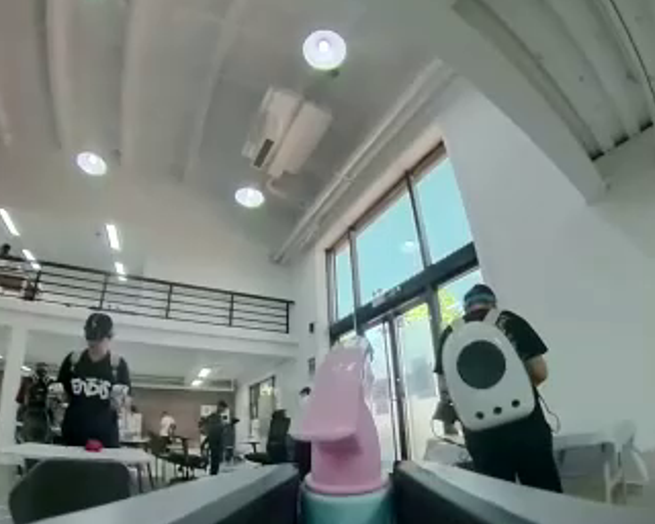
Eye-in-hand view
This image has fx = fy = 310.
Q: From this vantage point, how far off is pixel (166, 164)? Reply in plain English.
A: Roughly 5.97m from the viewpoint.
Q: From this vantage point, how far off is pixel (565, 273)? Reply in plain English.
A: Roughly 2.10m from the viewpoint.
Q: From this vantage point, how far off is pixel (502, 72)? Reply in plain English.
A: Roughly 1.31m from the viewpoint.
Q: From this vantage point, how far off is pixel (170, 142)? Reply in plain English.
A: Roughly 5.55m from the viewpoint.
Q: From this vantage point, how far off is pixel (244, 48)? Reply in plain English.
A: Roughly 4.15m from the viewpoint.
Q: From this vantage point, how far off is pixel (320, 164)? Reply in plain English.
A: Roughly 5.94m from the viewpoint.
